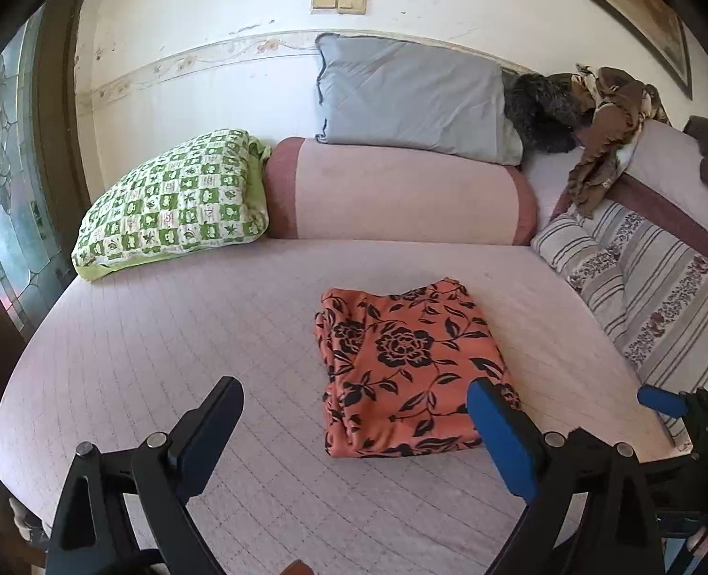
the depth at the pale quilted bed at (x=167, y=333)? No need to be exact. about 36 centimetres
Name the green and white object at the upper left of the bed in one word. Pillow
Can you tell me whether pixel (x=192, y=417) or the grey pillow at (x=416, y=103) is closer to the camera? pixel (x=192, y=417)
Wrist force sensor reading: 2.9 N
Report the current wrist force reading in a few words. 2.9 N
Say the depth of the pink bolster at (x=402, y=193). No need to be exact. about 68 centimetres
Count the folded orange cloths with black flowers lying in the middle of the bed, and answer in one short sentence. There is one folded orange cloth.
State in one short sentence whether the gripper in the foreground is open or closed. The gripper is open.
